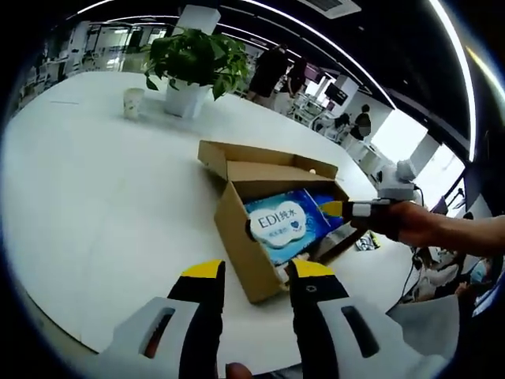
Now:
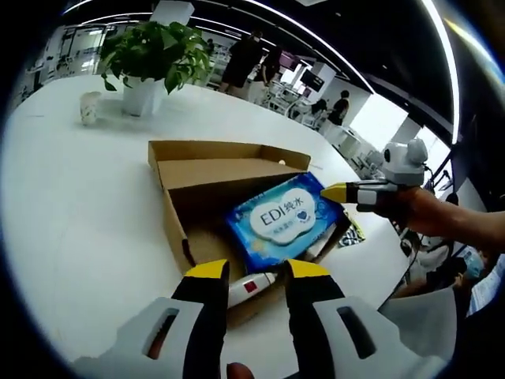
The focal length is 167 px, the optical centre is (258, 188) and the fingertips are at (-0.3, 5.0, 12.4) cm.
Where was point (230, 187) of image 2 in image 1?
[276, 186]
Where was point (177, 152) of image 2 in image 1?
[230, 153]
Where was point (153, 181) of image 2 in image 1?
[206, 175]
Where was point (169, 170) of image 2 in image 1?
[231, 165]
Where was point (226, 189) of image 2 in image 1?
[273, 188]
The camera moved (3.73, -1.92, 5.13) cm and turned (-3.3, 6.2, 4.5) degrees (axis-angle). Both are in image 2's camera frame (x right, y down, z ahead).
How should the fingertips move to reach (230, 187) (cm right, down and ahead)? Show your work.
In image 1: (276, 186)
Lens distortion: small
With the camera's turn undone = (276, 186) rotated by (3.3, -6.2, -4.5) degrees = (257, 176)
Disparity in x = 257 - 230 = 27 px
Pixels from centre = 257 - 258 = -1 px
Depth = (focal length * move right - pixels from centre * move ahead) / disparity = (167 * 3.73 - (-1) * 5.13) / 27 = (622.91 - (-5.13)) / 27 = 628.04 / 27 = 23.3 cm
Right of the camera = (x - centre x) * depth / focal length = (230 - 258) * 23.3 / 167 = -3.9 cm
Down from the camera = (y - centre y) * depth / focal length = (187 - 188) * 23.3 / 167 = -0.1 cm
From the fingertips = (right, down, depth) - fingertips = (-3.9, -0.1, 23.3) - (-0.3, 5.0, 12.4) = (-3.6, -5.1, 10.9) cm
Between the fingers? no
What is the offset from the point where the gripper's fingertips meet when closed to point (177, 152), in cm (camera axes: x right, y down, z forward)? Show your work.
In image 1: (230, 153)
Lens distortion: too large to triangulate
Depth by eye: about 29.1 cm
Right of the camera: about -15.8 cm
Down from the camera: about -6.9 cm
From the fingertips = (right, down, depth) - fingertips = (-15.8, -6.9, 29.1) - (-0.3, 5.0, 12.4) = (-15.5, -11.9, 16.7) cm
Between the fingers? no
